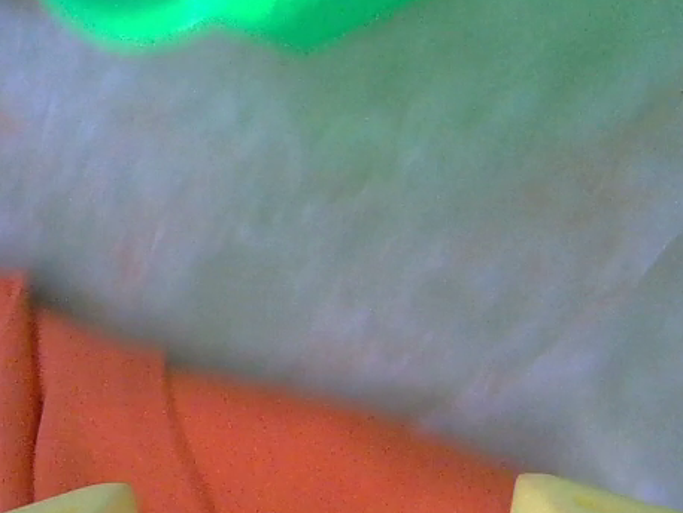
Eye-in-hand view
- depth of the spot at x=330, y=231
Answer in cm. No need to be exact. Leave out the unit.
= 23
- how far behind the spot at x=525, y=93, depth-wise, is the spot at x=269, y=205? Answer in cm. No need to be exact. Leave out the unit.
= 4
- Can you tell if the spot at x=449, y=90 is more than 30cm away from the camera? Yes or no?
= no
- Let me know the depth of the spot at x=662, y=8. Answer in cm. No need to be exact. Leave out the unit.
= 20
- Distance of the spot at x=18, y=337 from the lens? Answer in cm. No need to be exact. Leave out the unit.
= 26
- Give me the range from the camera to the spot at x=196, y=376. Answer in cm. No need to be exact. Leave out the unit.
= 25
